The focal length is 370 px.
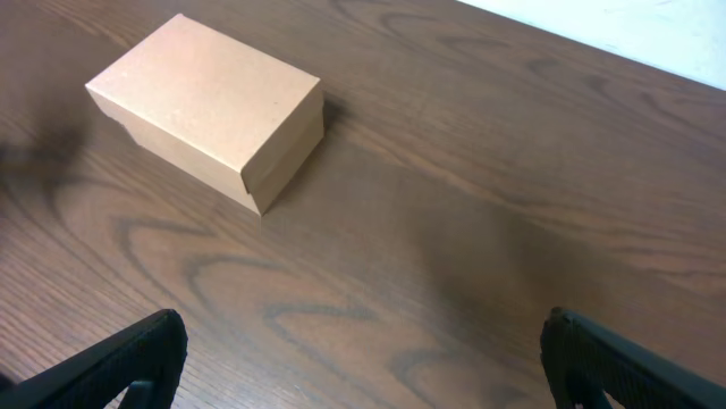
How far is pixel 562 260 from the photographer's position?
40.9cm

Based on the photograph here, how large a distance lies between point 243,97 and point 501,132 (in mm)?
329

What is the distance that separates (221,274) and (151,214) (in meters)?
0.113

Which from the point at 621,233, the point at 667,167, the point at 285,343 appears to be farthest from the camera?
the point at 667,167

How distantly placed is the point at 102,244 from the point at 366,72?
394mm

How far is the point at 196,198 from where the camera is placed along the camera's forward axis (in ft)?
1.395

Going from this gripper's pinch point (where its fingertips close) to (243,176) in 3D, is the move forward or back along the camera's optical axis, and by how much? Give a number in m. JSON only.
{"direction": "forward", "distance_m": 0.243}

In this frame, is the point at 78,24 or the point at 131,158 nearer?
the point at 131,158

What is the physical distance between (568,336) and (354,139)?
41.0 centimetres

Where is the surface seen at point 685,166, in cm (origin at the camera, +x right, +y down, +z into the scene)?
(42.5, -4.7, 47.5)

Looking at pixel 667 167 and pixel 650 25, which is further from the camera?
pixel 650 25

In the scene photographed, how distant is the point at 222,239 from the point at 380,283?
0.179 metres

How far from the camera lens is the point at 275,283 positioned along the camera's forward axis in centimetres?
38.5

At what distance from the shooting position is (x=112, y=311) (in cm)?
36.5

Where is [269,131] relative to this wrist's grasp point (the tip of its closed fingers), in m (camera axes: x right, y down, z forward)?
(-0.085, -0.102, 0.253)

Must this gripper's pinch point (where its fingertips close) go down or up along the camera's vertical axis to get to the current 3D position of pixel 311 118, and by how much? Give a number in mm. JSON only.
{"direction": "up", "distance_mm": 127}

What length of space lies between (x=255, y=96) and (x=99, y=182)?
227 millimetres

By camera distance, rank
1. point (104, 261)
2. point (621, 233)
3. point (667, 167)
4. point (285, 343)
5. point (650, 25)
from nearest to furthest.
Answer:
point (285, 343)
point (104, 261)
point (621, 233)
point (667, 167)
point (650, 25)

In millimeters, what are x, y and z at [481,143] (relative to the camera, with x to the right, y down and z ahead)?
(158, -77, 478)

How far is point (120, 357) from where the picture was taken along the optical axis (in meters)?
0.071

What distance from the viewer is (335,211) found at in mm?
426

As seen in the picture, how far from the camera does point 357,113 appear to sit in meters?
0.494

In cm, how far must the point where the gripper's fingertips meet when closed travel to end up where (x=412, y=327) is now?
29.6

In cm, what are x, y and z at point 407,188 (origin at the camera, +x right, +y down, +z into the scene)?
(5.8, -1.8, 44.4)

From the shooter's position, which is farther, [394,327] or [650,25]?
[650,25]

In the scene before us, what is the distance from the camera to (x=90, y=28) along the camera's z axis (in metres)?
0.543

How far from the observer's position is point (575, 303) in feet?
1.272
